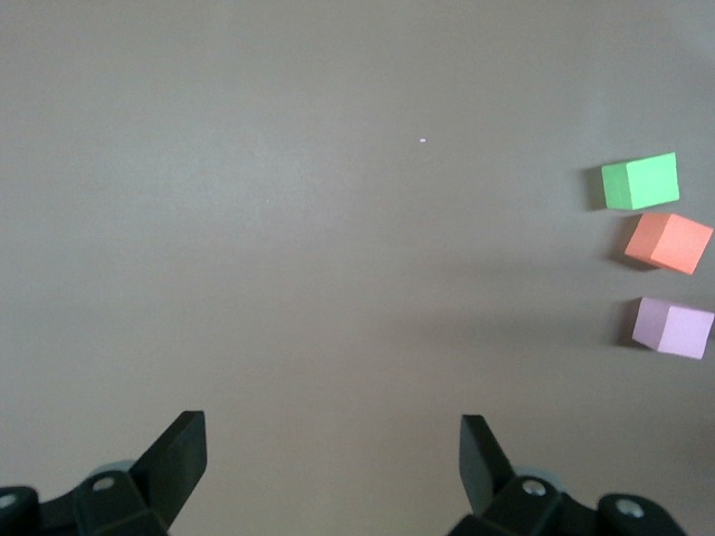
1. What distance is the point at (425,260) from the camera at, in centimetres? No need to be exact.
62 centimetres.
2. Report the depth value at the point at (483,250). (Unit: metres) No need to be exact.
0.62 metres.
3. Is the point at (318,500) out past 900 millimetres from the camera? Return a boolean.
False
